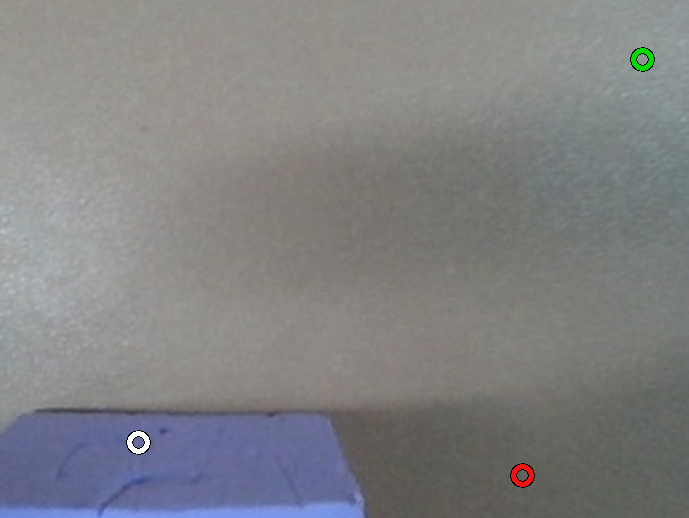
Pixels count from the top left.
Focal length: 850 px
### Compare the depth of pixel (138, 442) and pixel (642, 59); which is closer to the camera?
Pixel (138, 442).

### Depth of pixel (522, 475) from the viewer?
Around 17.4 centimetres.

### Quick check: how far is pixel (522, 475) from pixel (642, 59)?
Around 8.5 centimetres.

